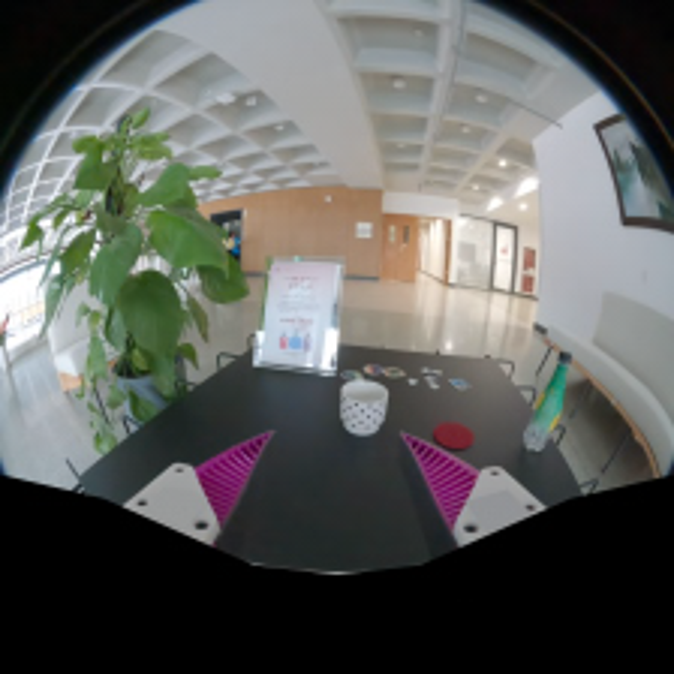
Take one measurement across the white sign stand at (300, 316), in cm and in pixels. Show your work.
True size ~ 21.4 cm
Endpoints: (265, 314), (337, 319)
Apparent size = sqrt((337 - 265)**2 + (319 - 314)**2) = 72 px
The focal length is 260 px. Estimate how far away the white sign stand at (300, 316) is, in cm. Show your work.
Depth = focal length * true size / apparent size = 260 * 21.4 / 72 = 77.3 cm
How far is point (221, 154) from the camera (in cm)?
402.6
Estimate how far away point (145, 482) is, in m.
0.277
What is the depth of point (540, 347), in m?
2.475
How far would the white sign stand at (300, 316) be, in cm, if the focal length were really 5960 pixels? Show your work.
Depth = focal length * true size / apparent size = 5960 * 21.4 / 72 = 1771.4 cm
